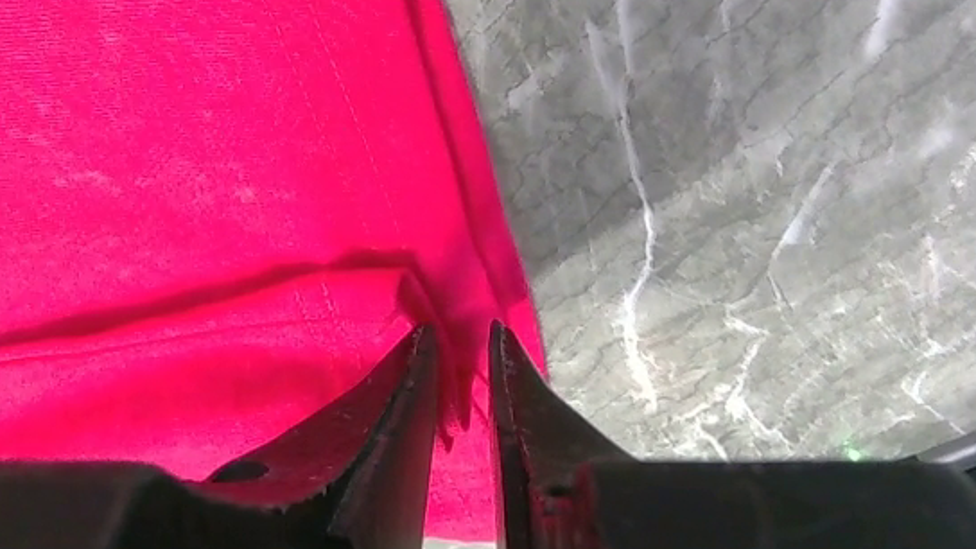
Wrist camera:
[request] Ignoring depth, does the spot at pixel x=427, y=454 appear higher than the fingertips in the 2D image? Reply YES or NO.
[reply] NO
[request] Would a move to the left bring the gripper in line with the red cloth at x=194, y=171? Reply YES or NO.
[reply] YES
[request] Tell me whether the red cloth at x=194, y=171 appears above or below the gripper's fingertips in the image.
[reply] above
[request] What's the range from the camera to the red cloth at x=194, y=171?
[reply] about 13.0 centimeters
